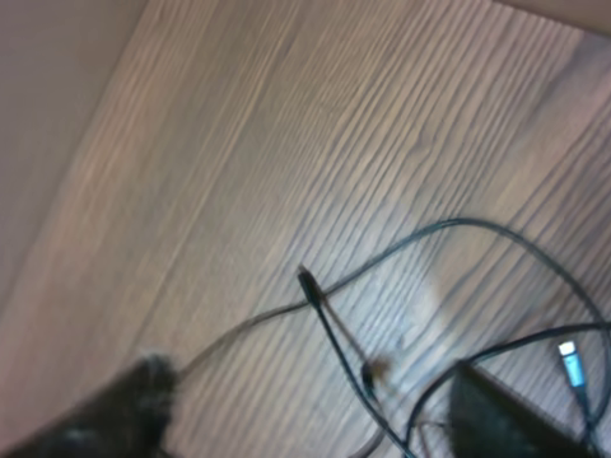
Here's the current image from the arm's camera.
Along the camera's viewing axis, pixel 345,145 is 32.9cm out.
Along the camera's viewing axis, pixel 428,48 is 31.0cm out.
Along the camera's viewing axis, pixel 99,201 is 41.7cm out.
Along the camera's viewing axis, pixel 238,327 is 35.3cm out.
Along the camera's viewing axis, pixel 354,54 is 33.1cm out.
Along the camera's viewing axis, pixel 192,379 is 36.6cm out.
